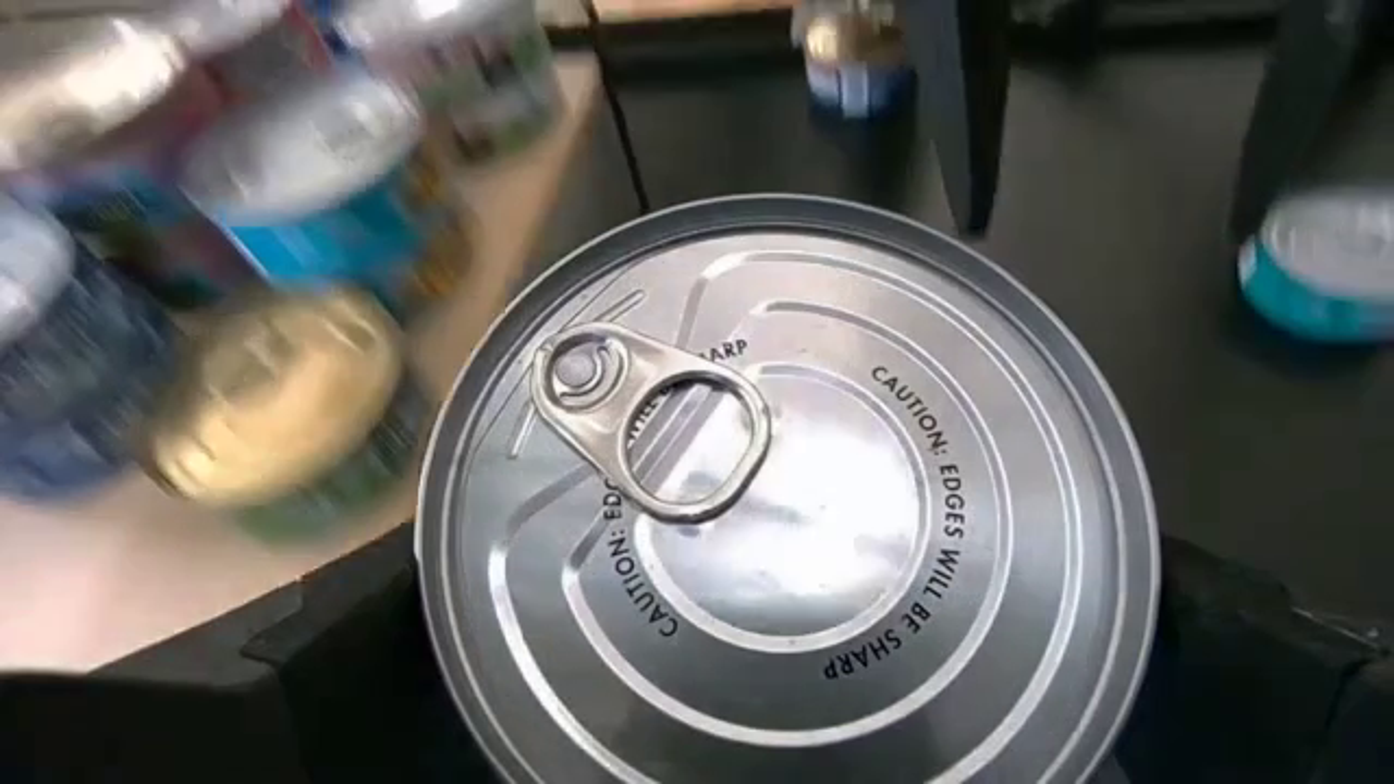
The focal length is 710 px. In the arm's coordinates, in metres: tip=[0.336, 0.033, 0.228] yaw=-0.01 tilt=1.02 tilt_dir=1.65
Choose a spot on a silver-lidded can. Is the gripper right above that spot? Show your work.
Silver-lidded can: at (785, 501)
Going straight down, the gripper lands at: (768, 522)
Gap right in the picture: about 0.003 m
Gap up in the picture: about -0.013 m (as if seen from straight overhead; perspective puts the point's pixel above the landing spot)
Picture right, in the arm's axes = (cos(yaw), sin(yaw)) = (cos(-0.01), sin(-0.01)) = (1.000, -0.010)
Picture up, in the arm's axes = (-sin(yaw), cos(yaw)) = (0.010, 1.000)
Move = gap right * picture right + gap up * picture up = 0.003 * (1.000, -0.010) + (-0.013) * (0.010, 1.000) = (0.003, -0.013) m
Target = tip + move = (0.336, 0.033) + (0.003, -0.013) = (0.339, 0.020) m
Length of the move = sqrt(0.003^2 + (-0.013)^2) = 0.013 m
Lined up (within 0.02 m)? 0.013 < 0.02, so yes
